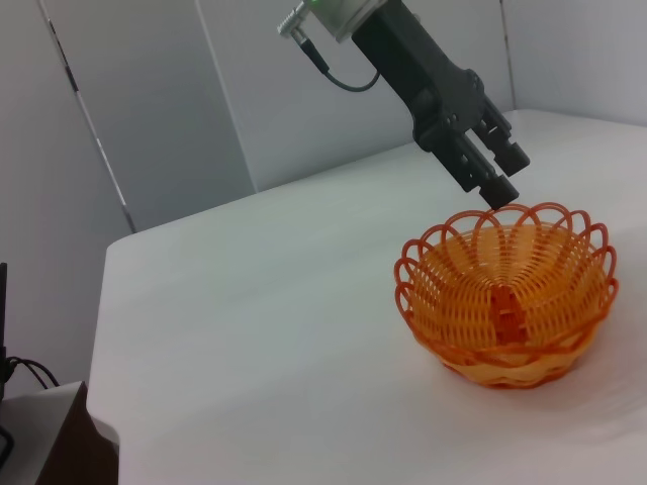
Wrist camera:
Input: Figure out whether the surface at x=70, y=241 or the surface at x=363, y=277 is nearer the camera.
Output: I'd say the surface at x=363, y=277.
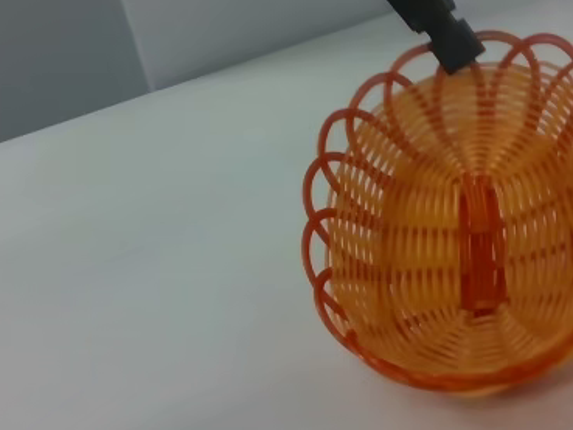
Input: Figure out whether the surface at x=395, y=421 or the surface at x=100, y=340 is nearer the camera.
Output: I'd say the surface at x=395, y=421.
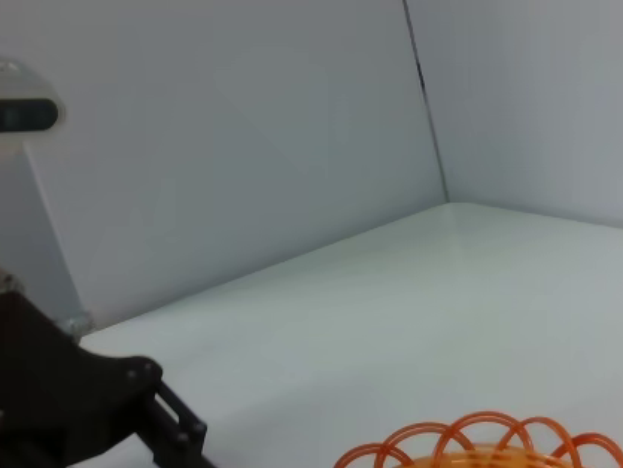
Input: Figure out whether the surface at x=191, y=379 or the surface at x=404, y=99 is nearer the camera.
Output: I'd say the surface at x=191, y=379.
